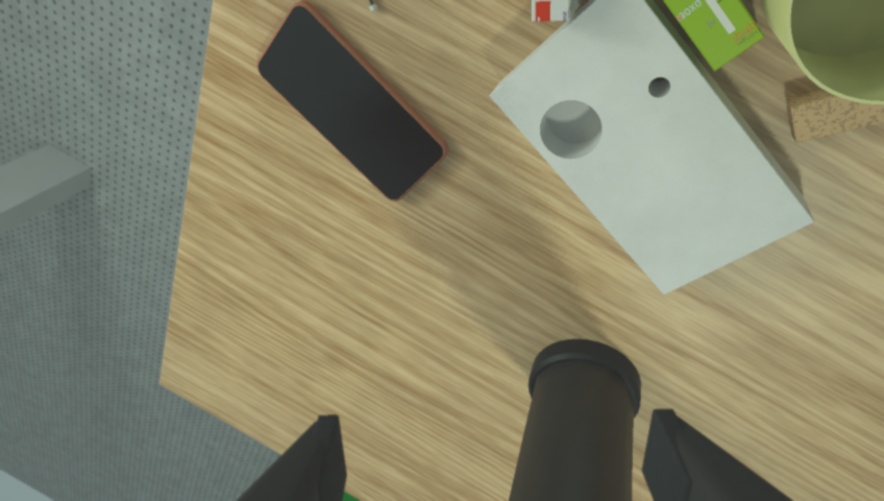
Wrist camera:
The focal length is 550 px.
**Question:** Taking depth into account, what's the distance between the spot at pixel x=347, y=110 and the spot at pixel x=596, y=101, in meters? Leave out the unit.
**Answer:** 0.174

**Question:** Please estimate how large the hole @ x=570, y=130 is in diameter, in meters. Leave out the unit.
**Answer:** 0.036

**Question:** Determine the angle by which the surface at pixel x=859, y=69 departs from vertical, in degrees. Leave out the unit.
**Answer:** 0

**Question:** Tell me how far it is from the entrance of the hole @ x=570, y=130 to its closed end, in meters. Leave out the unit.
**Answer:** 0.025

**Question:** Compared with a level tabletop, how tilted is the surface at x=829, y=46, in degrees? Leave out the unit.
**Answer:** 0

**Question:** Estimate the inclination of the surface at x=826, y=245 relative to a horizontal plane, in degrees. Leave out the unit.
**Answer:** 0

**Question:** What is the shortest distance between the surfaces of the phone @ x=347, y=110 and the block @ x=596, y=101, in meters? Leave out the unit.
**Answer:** 0.057

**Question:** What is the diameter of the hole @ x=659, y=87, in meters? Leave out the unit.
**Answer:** 0.011

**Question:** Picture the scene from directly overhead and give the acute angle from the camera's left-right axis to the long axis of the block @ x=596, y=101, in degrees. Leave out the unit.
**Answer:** 44

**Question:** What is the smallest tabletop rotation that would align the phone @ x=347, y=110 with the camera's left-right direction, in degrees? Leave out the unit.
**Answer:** 42

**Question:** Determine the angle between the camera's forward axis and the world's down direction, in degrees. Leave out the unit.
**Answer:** 38

